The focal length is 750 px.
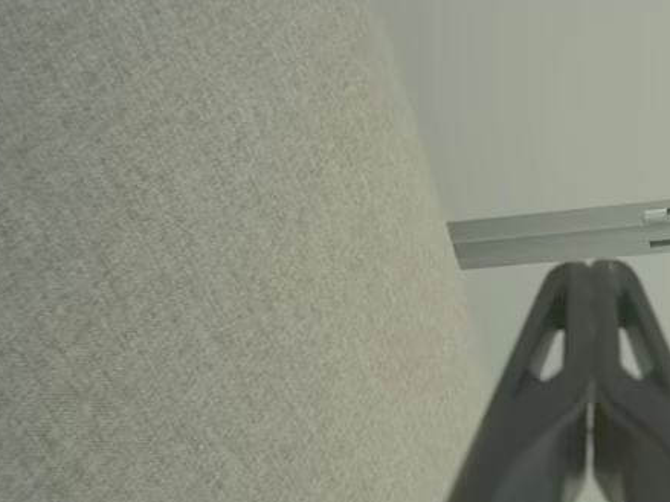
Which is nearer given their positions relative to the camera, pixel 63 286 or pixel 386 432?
pixel 63 286

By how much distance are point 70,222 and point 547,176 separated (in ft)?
2.08

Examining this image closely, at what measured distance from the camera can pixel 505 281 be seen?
863 mm

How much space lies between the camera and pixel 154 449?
8.67 inches

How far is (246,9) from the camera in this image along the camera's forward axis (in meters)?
0.28

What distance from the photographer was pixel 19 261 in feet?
0.62

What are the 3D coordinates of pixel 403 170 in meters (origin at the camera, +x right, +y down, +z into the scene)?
(0.037, -0.044, 0.398)

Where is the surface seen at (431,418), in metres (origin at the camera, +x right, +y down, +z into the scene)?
(0.050, 0.086, 0.387)

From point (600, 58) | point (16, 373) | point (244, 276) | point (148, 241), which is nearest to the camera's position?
point (16, 373)

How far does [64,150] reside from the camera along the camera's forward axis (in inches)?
8.02

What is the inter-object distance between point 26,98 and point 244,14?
10.1 cm

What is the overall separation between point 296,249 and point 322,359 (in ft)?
0.14

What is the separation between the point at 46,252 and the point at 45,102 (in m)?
0.04

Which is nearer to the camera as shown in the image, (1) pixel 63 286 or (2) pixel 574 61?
(1) pixel 63 286

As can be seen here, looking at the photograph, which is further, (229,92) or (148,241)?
(229,92)

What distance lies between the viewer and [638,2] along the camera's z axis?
632 millimetres

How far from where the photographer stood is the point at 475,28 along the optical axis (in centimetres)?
70.6

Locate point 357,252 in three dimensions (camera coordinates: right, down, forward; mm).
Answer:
(11, 0, 333)

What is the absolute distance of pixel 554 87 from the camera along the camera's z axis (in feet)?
2.32

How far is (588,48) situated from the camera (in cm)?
67.4

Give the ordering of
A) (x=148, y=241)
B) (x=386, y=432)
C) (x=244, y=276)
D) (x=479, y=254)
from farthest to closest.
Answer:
(x=479, y=254) > (x=386, y=432) > (x=244, y=276) > (x=148, y=241)

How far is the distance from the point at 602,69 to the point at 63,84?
588mm

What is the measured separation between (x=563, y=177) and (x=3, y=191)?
651 mm
